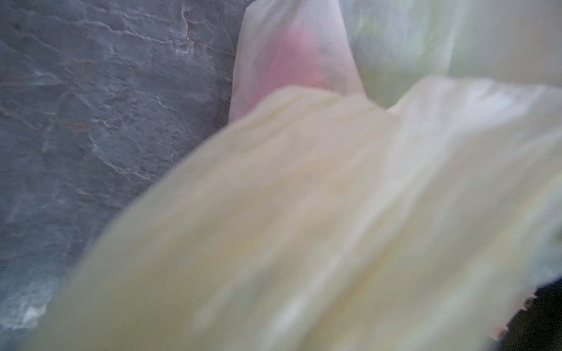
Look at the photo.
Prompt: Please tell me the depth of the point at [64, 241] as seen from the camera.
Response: 0.073 meters

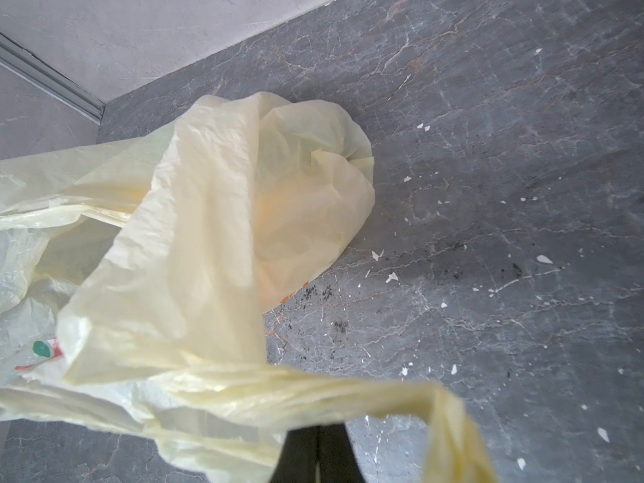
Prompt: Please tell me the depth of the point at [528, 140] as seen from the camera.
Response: 0.229 meters

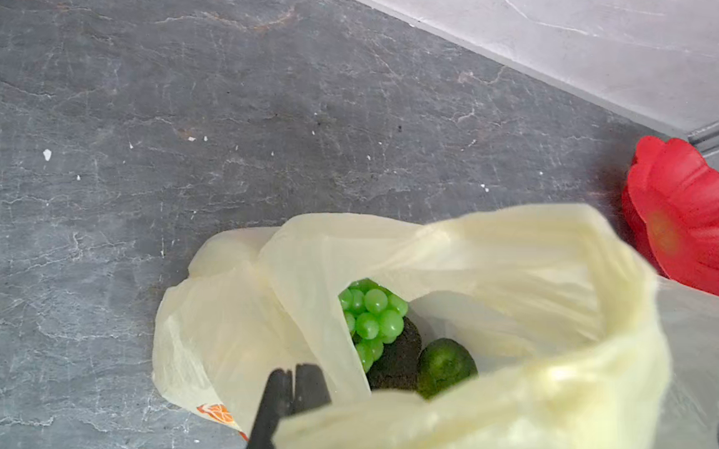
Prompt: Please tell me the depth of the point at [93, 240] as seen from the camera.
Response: 0.344 meters

